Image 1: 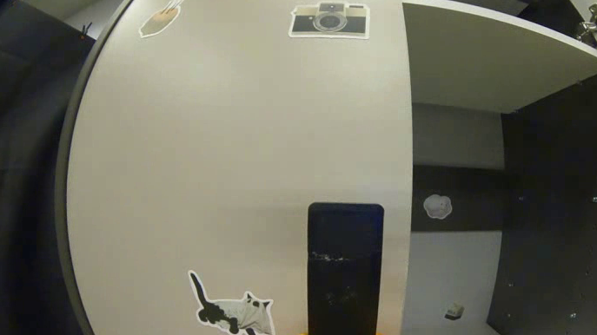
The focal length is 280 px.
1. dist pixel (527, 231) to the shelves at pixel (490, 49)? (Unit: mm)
307 millimetres
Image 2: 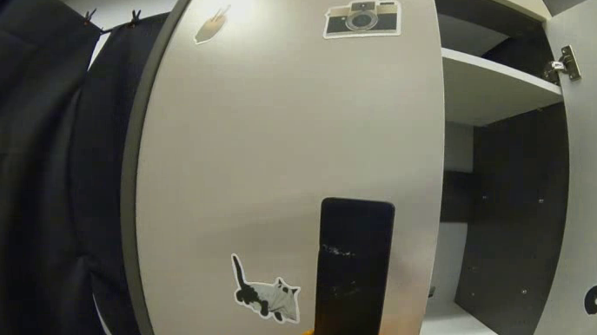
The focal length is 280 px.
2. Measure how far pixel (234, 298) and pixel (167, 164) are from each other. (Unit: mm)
103 millimetres
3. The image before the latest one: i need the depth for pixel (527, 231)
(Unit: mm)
301 millimetres
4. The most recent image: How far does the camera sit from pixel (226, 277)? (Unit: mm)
151 millimetres
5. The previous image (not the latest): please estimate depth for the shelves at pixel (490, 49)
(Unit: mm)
204 millimetres
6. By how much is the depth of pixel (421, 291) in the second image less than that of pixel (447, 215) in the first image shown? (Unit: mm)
275 millimetres
